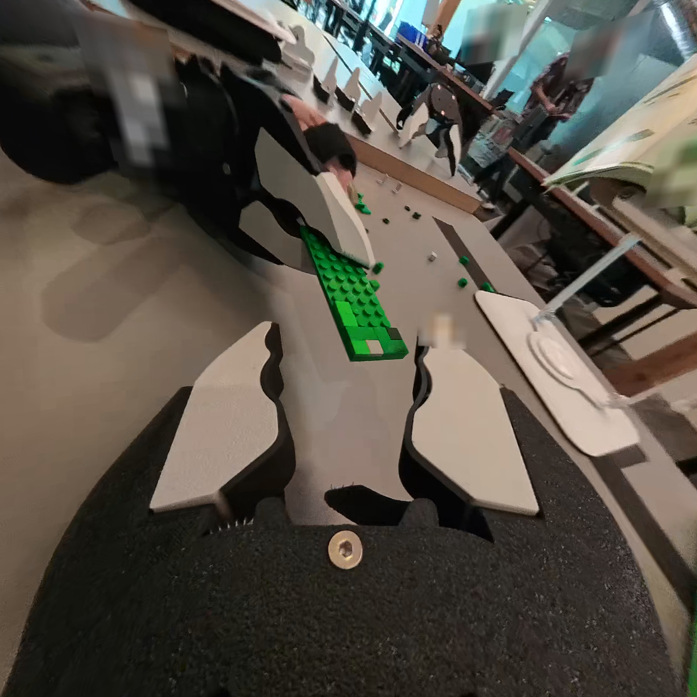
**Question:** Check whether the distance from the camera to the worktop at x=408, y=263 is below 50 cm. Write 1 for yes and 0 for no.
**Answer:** 1

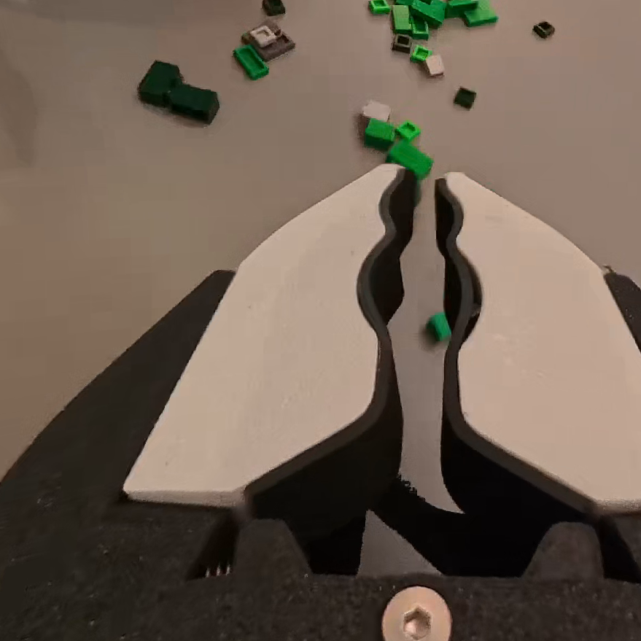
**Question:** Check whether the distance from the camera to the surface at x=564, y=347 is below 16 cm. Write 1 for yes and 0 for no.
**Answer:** 1

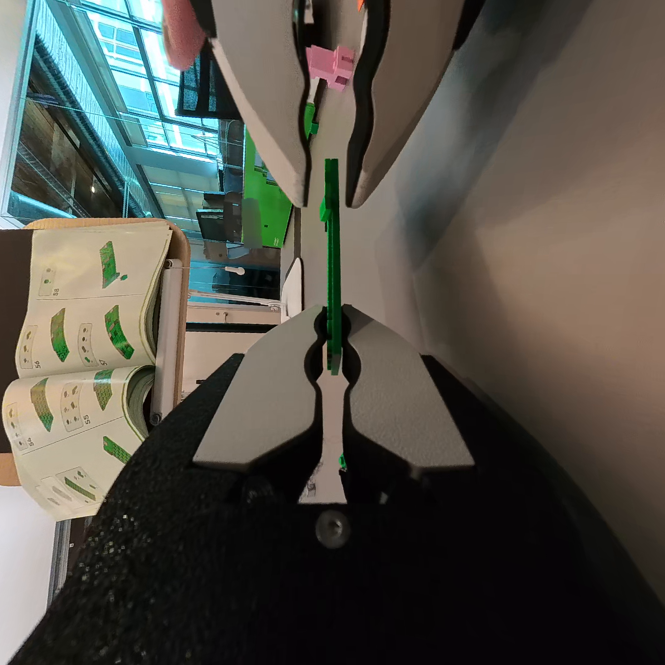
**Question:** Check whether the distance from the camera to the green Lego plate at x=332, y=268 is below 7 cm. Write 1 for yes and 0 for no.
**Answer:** 0

